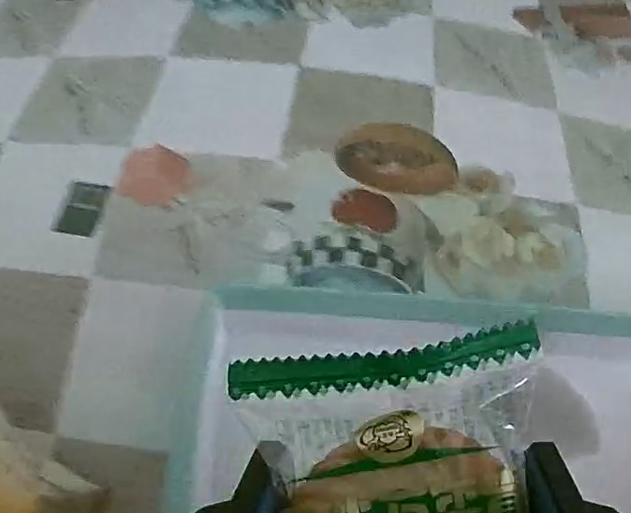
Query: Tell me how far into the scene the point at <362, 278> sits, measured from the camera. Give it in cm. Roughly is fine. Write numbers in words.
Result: twenty-two centimetres
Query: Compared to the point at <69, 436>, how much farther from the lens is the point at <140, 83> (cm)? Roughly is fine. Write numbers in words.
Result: eight centimetres
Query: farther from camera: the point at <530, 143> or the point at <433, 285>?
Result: the point at <530, 143>
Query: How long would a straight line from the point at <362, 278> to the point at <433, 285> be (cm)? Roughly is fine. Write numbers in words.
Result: three centimetres
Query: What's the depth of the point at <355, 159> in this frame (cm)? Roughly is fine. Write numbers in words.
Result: twenty-four centimetres
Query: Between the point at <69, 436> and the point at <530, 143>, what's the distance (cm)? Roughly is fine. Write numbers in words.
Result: twenty-three centimetres
